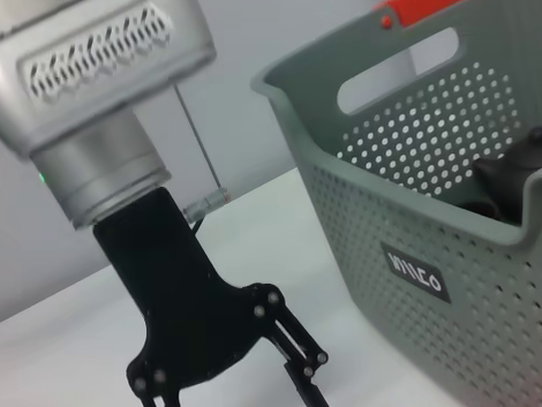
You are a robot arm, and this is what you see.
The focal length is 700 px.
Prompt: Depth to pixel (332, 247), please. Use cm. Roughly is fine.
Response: Looks like 49 cm.

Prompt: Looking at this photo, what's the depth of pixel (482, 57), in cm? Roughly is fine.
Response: Roughly 54 cm from the viewpoint.

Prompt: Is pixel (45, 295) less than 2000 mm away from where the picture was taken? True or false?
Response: True

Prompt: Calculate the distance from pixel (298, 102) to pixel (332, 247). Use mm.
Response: ~105 mm

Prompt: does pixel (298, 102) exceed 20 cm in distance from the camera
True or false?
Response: True

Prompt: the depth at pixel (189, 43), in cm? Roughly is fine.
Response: Roughly 32 cm from the viewpoint.

